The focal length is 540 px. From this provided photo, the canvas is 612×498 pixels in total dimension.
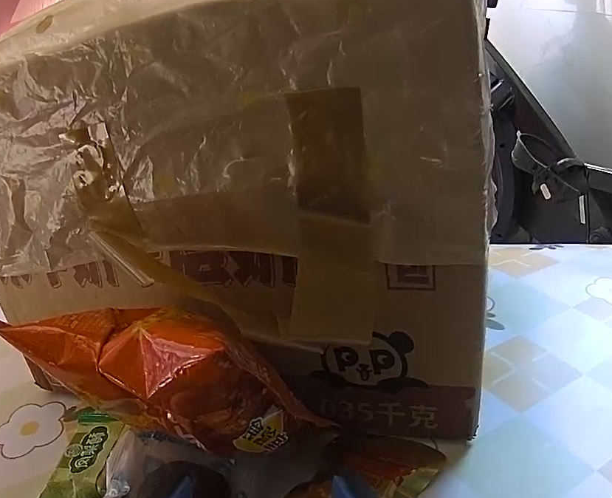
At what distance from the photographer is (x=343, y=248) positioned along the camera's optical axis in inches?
8.80

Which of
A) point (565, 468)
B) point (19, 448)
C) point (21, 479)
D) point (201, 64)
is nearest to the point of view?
point (201, 64)

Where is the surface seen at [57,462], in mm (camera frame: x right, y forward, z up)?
(-146, 281, -121)

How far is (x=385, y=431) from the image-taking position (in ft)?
0.864

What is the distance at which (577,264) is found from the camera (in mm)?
408

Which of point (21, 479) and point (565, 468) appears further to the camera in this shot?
point (21, 479)

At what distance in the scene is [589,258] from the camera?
41.7cm

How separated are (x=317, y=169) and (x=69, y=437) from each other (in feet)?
0.738

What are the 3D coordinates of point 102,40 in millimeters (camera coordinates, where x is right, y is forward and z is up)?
(-83, 212, 92)

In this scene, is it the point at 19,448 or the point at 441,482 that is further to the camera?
the point at 19,448

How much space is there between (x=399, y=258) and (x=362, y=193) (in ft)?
0.099

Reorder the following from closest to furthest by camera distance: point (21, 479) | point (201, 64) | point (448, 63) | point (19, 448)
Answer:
1. point (448, 63)
2. point (201, 64)
3. point (21, 479)
4. point (19, 448)

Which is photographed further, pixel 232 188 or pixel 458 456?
pixel 458 456

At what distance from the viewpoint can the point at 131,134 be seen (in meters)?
0.230

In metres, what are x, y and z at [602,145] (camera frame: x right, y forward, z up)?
(0.712, 1.181, 0.276)

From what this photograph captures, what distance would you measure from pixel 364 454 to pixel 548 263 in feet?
0.825

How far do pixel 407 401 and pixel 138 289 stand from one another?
0.145 m

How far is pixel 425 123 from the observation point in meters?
0.195

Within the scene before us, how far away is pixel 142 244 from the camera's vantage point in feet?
0.830

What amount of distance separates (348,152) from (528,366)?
18.1 cm

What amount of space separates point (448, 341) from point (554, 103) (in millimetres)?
1283

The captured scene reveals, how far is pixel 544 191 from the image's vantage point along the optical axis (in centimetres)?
81.1

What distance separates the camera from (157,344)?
179 mm
